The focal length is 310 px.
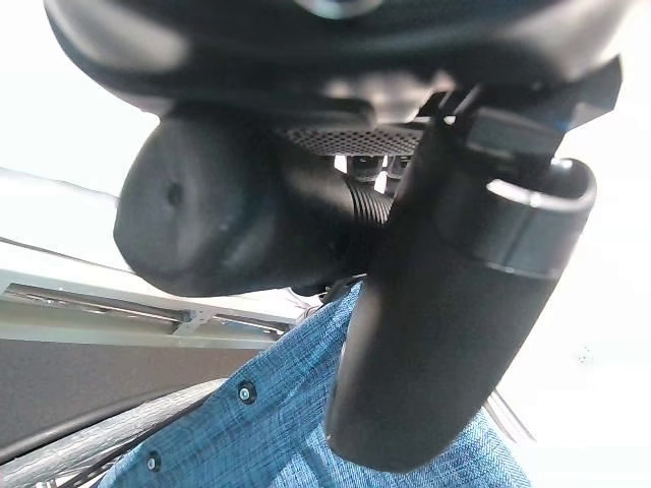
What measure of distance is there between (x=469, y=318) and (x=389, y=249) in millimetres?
22

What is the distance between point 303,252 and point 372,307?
21 millimetres

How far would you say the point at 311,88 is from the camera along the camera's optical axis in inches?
2.00

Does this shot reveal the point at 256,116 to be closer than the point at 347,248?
Yes

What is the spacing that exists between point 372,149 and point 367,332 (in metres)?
0.054

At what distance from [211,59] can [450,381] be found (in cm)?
7.7

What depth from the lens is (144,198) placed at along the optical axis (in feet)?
0.174

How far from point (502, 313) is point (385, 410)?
3.8cm

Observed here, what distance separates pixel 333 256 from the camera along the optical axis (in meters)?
0.081

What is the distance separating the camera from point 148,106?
54 mm

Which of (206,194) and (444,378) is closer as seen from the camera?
(206,194)

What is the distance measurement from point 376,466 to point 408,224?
0.068 metres

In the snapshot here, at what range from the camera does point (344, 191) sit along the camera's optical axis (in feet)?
0.281

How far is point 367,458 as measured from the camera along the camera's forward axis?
84 millimetres

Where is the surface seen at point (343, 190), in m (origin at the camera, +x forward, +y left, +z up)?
(0.085, -0.001, 0.018)

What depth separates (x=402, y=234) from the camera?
0.066m

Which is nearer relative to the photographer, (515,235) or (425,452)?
(515,235)

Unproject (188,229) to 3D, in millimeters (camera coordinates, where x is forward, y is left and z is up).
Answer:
(48, 23, 4)

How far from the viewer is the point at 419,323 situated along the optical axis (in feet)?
0.223

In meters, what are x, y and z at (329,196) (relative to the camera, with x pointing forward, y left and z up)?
(0.077, 0.003, 0.015)

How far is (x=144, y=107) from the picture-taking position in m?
0.054
